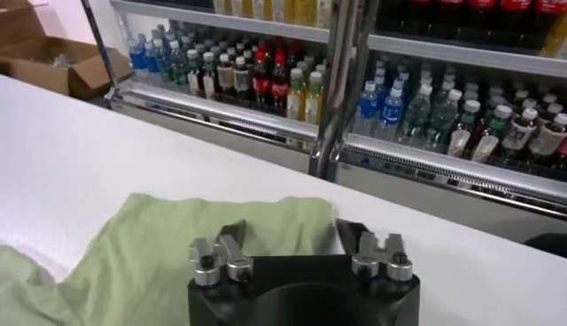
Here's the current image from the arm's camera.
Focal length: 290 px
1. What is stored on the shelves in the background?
Rows of bottled drinks.
2. camera to the spot at x=480, y=66 distance pls
(Unit: centimeters) Answer in JSON.
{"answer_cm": 96.0}
3. distance from camera to the point @ x=204, y=230? (Unit: centimeters) Answer in JSON.
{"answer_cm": 22.9}
4. Compared with the spot at x=431, y=264, is the spot at x=309, y=60 closer to the camera? Answer in JSON.
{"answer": false}
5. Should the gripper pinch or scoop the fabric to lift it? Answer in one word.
Pinch
6. How far back from the lens is the spot at x=258, y=45? (Unit: centimeters) Answer in JSON.
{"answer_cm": 106.6}
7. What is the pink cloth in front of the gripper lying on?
The cloth is green; it's on a white table.
